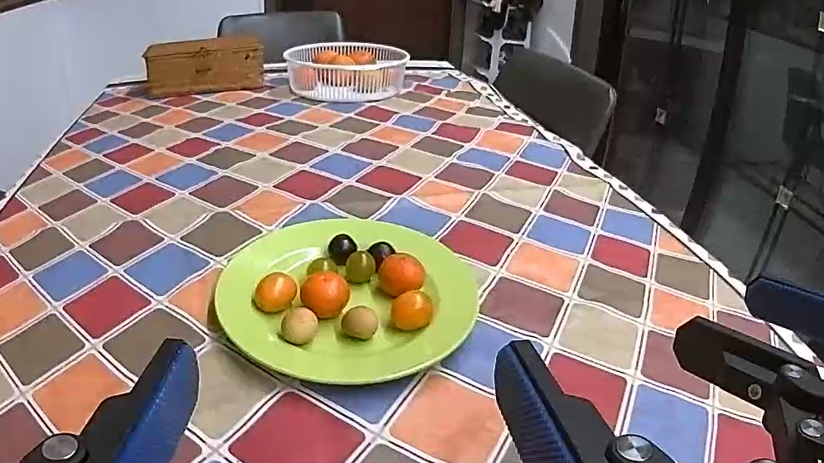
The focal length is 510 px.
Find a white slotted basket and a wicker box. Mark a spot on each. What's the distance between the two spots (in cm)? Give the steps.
White slotted basket: pixel (346, 71), depth ≈ 96.3 cm
Wicker box: pixel (204, 65), depth ≈ 100.4 cm
Difference across the image ≈ 30.0 cm
Depth difference = 100.4 - 96.3 = 4.1 cm
Straight-line distance = √(difference across the image² + depth difference²) = √(30.0² + 4.1²) = 30.3 cm
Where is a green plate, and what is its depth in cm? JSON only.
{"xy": [456, 307], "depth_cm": 40.6}
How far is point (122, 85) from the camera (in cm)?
112.4
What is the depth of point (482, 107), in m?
0.963
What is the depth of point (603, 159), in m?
1.998
